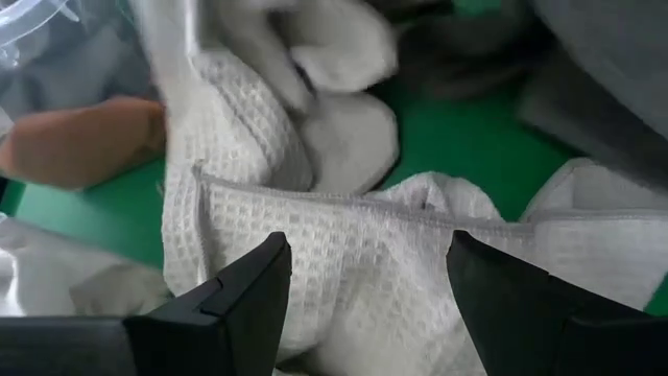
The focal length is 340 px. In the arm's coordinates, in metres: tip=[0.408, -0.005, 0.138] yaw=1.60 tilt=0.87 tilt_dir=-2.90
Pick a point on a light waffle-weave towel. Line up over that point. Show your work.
Light waffle-weave towel: pixel (344, 251)
Going straight down, the gripper lands at: (386, 282)
Offset right in the image ~ -0.017 m
Offset up in the image ~ 0.013 m
Image right, in the arm's axes = (cos(yaw), sin(yaw)) = (cos(1.60), sin(1.60)) = (-0.029, 1.000)
Image up, in the arm's axes = (-sin(yaw), cos(yaw)) = (-1.000, -0.029)
Move = offset right * image right + offset up * image up = -0.017 * (-0.029, 1.000) + 0.013 * (-1.000, -0.029) = (-0.013, -0.017) m
Goal = tip + move = (0.408, -0.005) + (-0.013, -0.017) = (0.395, -0.022) m
Distance to move = sqrt((-0.013)**2 + (-0.017)**2) = 0.021 m
Already lined up (within 0.02 m)? 0.021 >= 0.02, so no
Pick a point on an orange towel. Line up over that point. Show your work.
Orange towel: pixel (85, 141)
Going straight down, the gripper lands at: (386, 282)
Offset right in the image ~ -0.210 m
Offset up in the image ~ 0.113 m
Image right, in the arm's axes = (cos(yaw), sin(yaw)) = (cos(1.60), sin(1.60)) = (-0.029, 1.000)
Image up, in the arm's axes = (-sin(yaw), cos(yaw)) = (-1.000, -0.029)
Move = offset right * image right + offset up * image up = -0.210 * (-0.029, 1.000) + 0.113 * (-1.000, -0.029) = (-0.107, -0.213) m
Goal = tip + move = (0.408, -0.005) + (-0.107, -0.213) = (0.301, -0.218) m
Distance to move = sqrt((-0.107)**2 + (-0.213)**2) = 0.238 m
Already lined up (within 0.02 m)? 0.238 >= 0.02, so no
